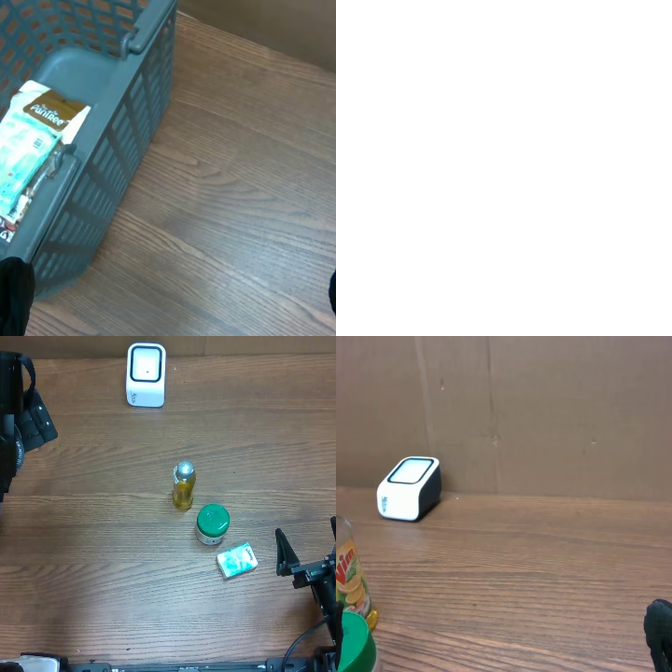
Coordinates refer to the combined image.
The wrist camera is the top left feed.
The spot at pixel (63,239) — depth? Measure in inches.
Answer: 10.4 inches
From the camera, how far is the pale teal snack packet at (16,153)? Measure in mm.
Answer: 416 millimeters
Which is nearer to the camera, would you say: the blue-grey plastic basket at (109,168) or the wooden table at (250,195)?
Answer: the blue-grey plastic basket
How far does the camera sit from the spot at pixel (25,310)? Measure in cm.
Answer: 9.5 centimeters
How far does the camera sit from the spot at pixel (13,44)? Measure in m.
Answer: 0.454 meters
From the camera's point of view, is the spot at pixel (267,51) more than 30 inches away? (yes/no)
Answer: no
